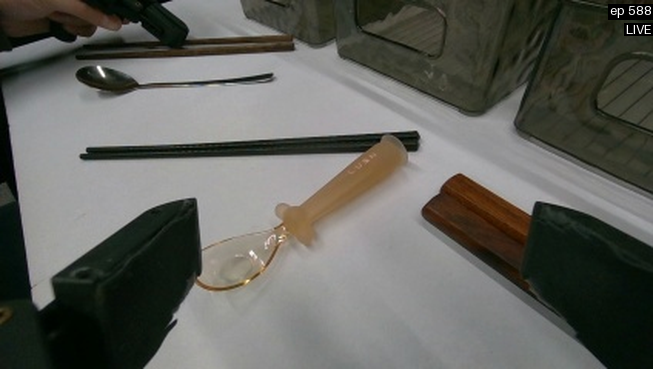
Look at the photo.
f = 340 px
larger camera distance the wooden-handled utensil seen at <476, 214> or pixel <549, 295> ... wooden-handled utensil seen at <476, 214>
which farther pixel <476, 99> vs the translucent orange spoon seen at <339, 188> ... pixel <476, 99>
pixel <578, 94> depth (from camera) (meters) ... 0.167
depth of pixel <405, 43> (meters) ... 0.236
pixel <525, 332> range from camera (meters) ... 0.128
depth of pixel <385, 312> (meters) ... 0.141
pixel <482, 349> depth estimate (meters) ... 0.126
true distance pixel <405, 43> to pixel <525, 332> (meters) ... 0.191
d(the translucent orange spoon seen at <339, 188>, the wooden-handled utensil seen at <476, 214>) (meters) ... 0.069
